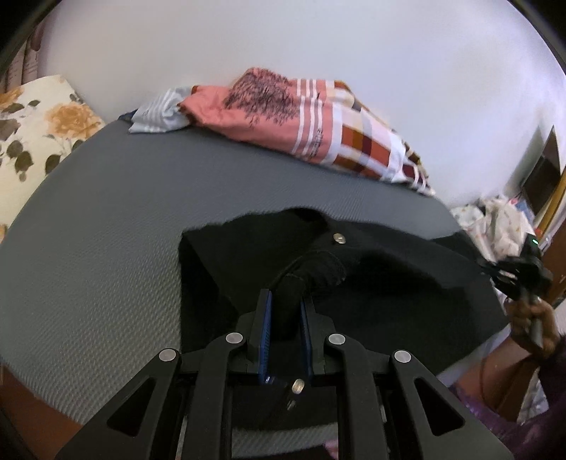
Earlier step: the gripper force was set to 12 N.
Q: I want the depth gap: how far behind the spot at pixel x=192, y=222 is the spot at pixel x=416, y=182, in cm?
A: 32.5 centimeters
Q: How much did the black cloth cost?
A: The photo can't show that.
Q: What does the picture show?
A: A dark gripper is over a crumpled black cloth on a grey surface, with patterned fabrics along the far edge and a person's hand at the right.
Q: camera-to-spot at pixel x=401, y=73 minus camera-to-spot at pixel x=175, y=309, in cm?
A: 26.8 centimeters
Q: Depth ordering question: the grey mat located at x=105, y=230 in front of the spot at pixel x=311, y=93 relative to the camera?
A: yes
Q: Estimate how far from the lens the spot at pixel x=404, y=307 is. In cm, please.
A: 17.9 centimeters
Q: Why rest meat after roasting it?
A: So it keeps more of its juices.
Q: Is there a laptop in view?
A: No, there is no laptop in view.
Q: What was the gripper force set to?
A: 12 N
